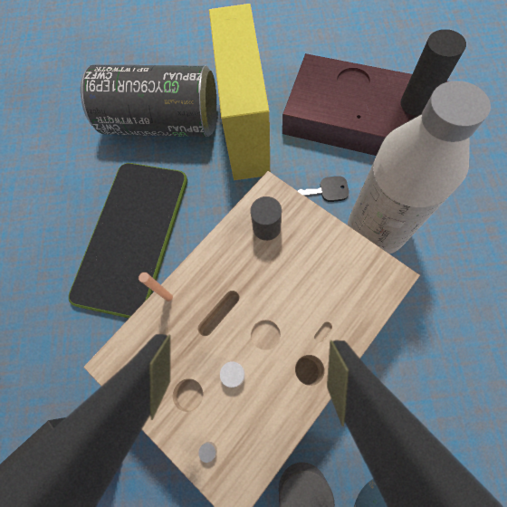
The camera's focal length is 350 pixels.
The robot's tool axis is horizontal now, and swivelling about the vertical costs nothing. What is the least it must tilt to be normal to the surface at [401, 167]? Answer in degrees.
26
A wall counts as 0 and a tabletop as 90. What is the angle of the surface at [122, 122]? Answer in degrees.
10
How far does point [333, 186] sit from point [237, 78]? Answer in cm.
13.5
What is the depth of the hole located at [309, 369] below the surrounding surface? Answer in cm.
3.4
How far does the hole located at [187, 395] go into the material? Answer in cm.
1.1
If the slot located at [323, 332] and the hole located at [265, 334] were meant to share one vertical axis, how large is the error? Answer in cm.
3.8
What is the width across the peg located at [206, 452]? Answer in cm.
1.0
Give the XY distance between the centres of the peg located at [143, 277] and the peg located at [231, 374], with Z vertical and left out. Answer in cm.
7.0
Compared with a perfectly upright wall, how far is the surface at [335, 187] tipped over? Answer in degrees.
89
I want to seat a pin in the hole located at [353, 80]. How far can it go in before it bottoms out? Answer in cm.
0.4
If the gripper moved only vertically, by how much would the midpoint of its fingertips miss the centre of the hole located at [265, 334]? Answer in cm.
2.2
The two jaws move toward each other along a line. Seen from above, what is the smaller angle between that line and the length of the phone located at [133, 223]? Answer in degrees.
80
